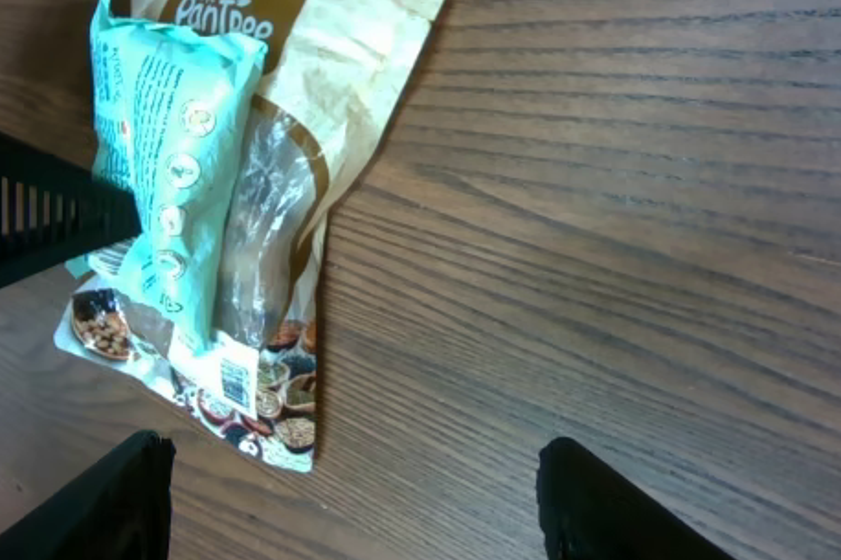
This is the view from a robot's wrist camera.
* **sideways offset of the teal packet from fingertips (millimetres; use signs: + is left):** 69
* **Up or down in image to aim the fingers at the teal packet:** up
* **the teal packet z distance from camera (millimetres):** 211
